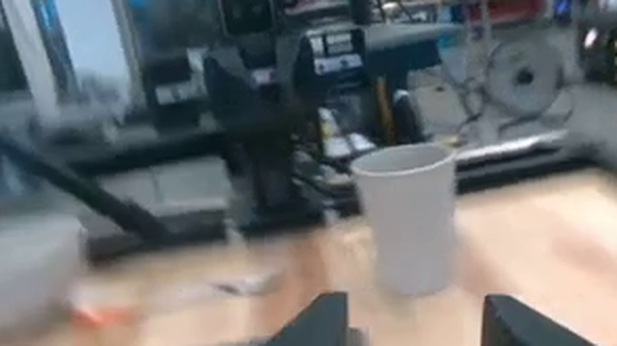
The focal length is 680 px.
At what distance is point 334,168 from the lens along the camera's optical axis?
84.1 cm

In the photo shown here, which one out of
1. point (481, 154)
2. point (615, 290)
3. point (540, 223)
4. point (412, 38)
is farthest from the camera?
point (412, 38)

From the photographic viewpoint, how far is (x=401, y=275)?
0.545 meters

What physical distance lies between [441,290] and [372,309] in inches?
2.34

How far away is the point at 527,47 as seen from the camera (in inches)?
170.81

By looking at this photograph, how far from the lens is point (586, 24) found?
4.552 m

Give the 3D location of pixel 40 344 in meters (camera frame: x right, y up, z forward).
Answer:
(-0.228, -0.148, 0.591)

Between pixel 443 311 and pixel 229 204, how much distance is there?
37.4 cm

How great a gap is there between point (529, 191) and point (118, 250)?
1.502ft

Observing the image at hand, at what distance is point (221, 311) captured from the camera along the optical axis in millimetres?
586

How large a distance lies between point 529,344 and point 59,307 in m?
0.625

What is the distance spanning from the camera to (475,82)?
4.324m

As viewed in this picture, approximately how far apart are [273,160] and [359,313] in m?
0.273

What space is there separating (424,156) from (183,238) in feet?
1.037

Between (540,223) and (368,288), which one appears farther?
(540,223)

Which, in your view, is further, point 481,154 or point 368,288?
point 481,154

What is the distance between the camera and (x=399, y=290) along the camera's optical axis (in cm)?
55.3

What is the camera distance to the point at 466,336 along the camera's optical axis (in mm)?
469

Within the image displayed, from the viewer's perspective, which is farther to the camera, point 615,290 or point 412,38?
point 412,38

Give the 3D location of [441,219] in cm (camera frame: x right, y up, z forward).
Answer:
(10.6, -3.7, 53.1)

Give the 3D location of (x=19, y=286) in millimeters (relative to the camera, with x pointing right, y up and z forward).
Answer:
(-243, -97, 587)

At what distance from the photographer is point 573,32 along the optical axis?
15.022 feet

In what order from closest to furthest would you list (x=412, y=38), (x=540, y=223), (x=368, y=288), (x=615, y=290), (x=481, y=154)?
(x=615, y=290), (x=368, y=288), (x=540, y=223), (x=481, y=154), (x=412, y=38)
